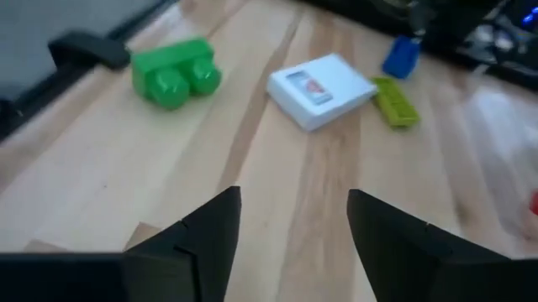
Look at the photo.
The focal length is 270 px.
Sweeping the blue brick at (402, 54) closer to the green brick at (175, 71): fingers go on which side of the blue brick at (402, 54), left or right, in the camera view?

right

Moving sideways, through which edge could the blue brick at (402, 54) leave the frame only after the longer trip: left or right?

left

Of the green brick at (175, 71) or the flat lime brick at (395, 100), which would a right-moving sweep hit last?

the flat lime brick

